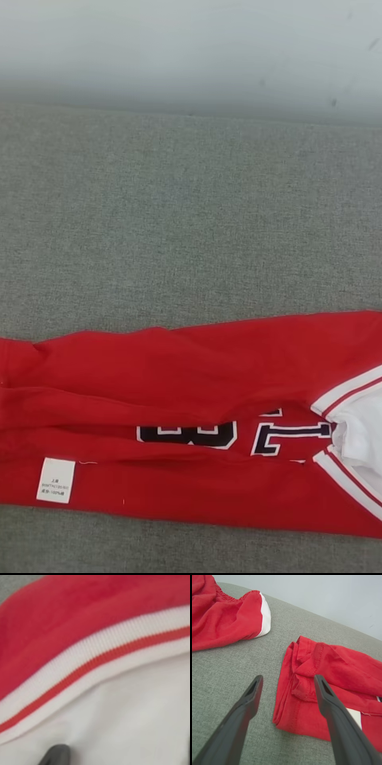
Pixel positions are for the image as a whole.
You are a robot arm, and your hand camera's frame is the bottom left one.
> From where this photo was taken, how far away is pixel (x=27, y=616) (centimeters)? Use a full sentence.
The camera sees pixel (x=27, y=616) at a depth of 12.1 centimeters.
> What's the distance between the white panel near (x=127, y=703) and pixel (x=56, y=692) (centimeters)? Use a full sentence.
A string stretched from the white panel near (x=127, y=703) to pixel (x=56, y=692) would measure 2.4 centimeters.
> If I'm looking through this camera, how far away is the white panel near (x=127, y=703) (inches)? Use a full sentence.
The estimated depth of the white panel near (x=127, y=703) from the camera is 3.9 inches.
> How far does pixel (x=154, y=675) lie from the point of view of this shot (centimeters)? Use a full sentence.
The z-distance from the camera to pixel (x=154, y=675) is 9.9 centimeters.
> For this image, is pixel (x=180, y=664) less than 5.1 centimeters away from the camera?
No.
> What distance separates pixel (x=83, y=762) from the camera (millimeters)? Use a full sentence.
Looking through the camera, pixel (x=83, y=762) is about 96 millimeters away.
